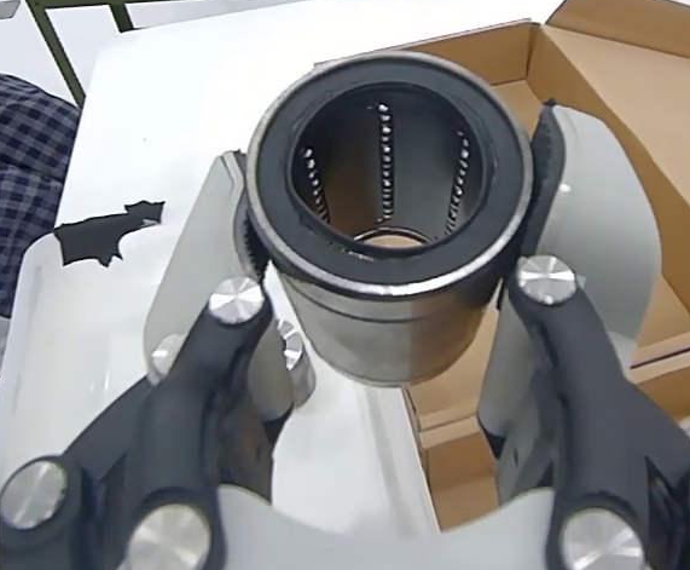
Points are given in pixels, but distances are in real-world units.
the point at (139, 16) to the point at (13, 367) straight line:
164 centimetres.
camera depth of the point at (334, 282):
10 centimetres.
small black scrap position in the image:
(111, 232)
